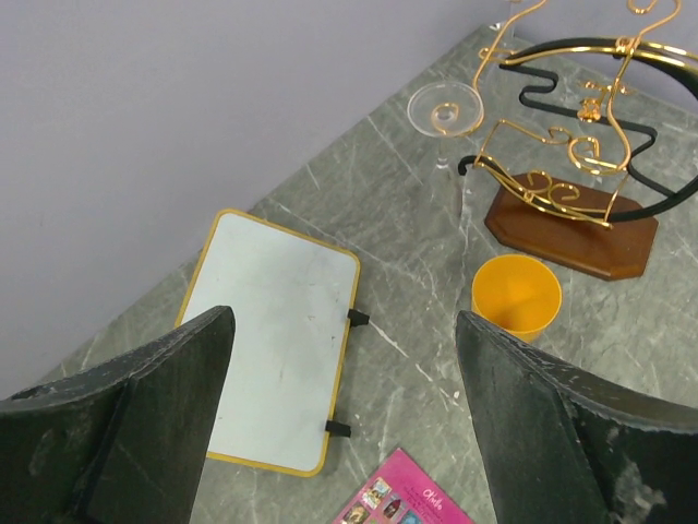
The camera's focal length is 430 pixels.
Q: Along the tool's pointing axis, how far past the tip is the booklet?
A: About 3.1 cm.
Q: Give me the side offset to the booklet, measured from the fingertips.
A: Right: 5.9 cm.
